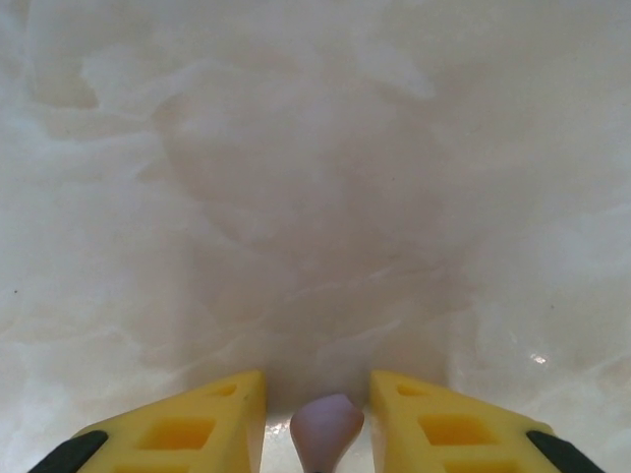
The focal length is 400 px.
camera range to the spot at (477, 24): 8.1 cm.
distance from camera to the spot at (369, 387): 9.0 cm.
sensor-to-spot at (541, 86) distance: 8.3 cm.
